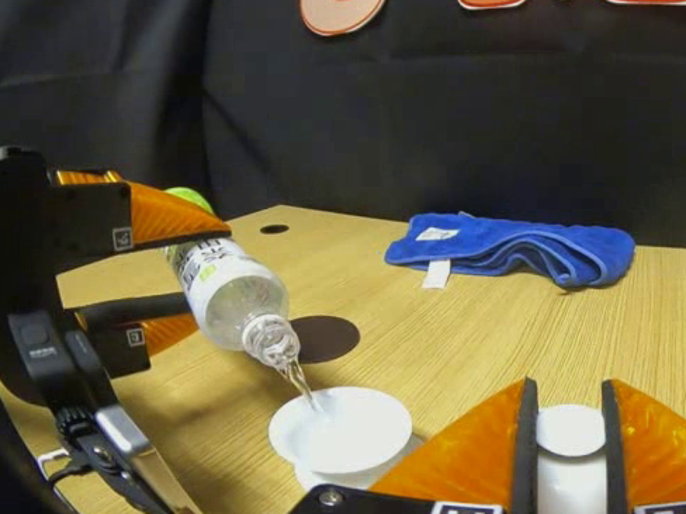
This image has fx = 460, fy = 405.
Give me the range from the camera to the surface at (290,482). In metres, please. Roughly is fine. 0.27 metres.
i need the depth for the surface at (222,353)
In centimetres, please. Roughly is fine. 46 centimetres.
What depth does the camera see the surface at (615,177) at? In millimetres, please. 503 millimetres.
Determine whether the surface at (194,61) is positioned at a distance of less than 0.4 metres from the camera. No.
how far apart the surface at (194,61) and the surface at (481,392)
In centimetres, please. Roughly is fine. 109 centimetres.
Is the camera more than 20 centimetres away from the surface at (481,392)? Yes.
